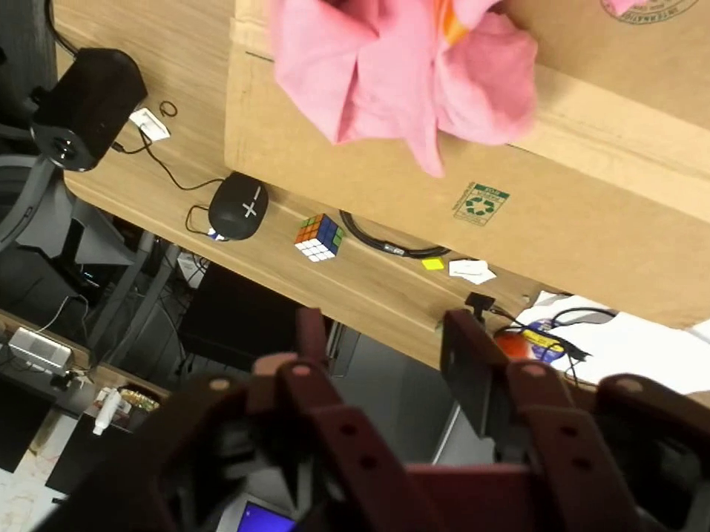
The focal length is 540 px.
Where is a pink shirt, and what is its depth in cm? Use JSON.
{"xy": [395, 81], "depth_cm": 35.8}
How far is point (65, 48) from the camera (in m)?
0.856
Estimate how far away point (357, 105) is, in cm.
40.3
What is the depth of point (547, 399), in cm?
11.4
